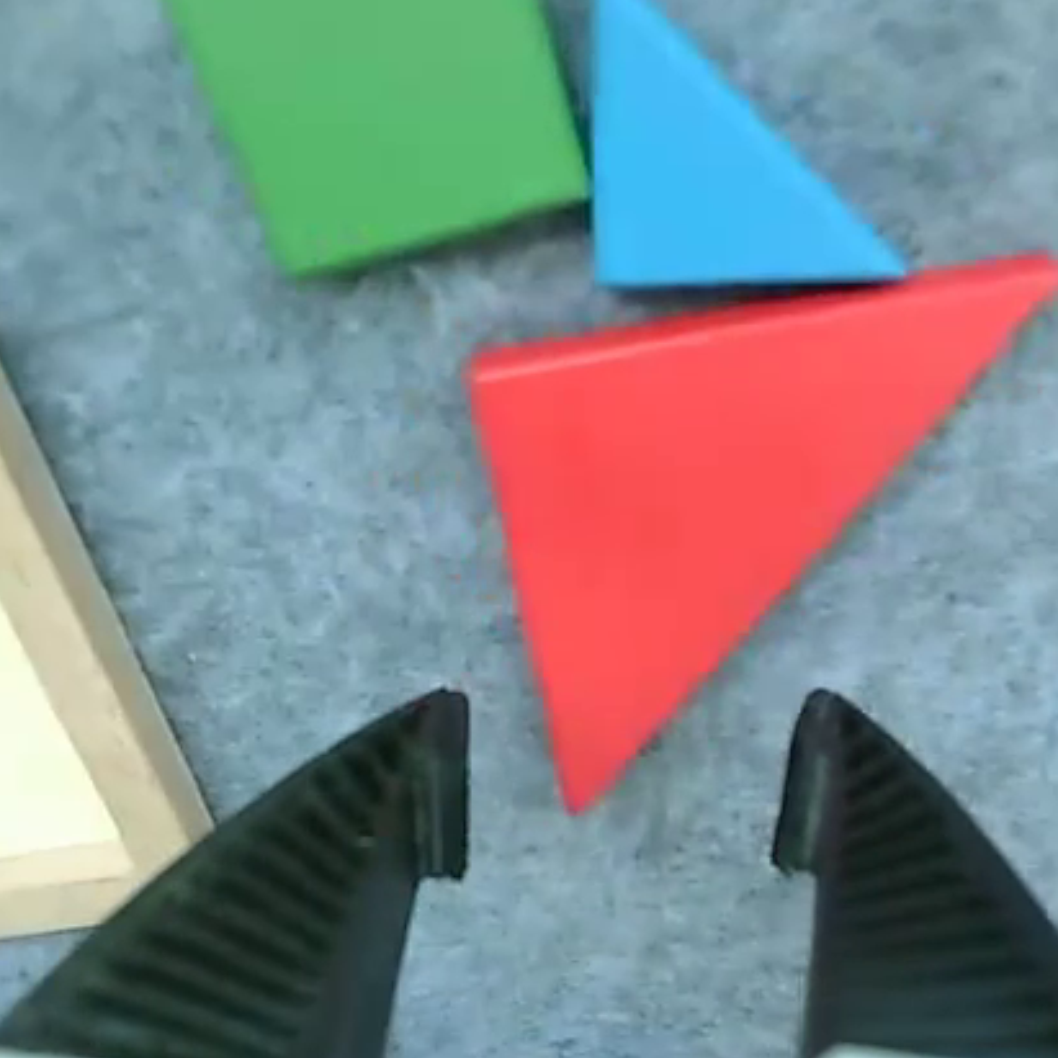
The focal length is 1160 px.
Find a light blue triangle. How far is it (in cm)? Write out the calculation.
Pixel: (698, 160)
Opposite edges: (596, 263), (754, 109)
Apparent size = sqrt((754 - 596)^2 + (263 - 109)^2) = 221 px
True size: about 2.2 cm
Distance from the camera = focal length * true size / apparent size = 1160 * 2.2 / 221 = 11.5 cm
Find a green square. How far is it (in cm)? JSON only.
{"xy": [377, 70], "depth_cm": 11.6}
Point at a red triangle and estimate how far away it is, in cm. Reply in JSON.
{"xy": [719, 469], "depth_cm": 13.7}
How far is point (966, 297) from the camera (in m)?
0.13
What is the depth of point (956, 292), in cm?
12.8
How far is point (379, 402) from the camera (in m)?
0.14
